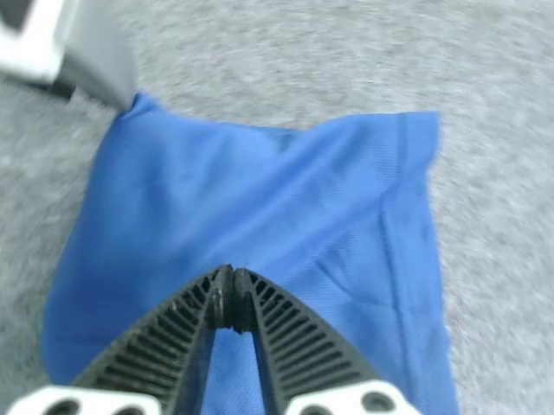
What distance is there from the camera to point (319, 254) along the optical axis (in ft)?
0.621

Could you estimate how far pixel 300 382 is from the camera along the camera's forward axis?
0.267 feet

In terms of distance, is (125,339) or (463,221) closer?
(125,339)

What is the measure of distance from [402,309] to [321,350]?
103mm

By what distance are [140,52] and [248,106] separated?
0.084 metres

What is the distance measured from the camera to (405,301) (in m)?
0.186

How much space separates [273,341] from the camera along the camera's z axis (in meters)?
0.094

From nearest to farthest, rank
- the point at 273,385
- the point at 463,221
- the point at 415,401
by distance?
the point at 273,385
the point at 415,401
the point at 463,221

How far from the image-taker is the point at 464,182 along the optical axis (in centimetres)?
22.1

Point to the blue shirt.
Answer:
(285,199)

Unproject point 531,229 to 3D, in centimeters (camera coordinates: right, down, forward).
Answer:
(13.4, 1.2, 21.1)

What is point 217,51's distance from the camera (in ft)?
0.843

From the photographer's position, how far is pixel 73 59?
5.15 inches

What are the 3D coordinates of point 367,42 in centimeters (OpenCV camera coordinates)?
(5.6, -11.0, 26.1)

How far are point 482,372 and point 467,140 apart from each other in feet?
0.417

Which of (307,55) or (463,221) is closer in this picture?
(463,221)

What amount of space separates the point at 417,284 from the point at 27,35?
0.187 metres

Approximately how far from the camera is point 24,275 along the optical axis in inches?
7.84
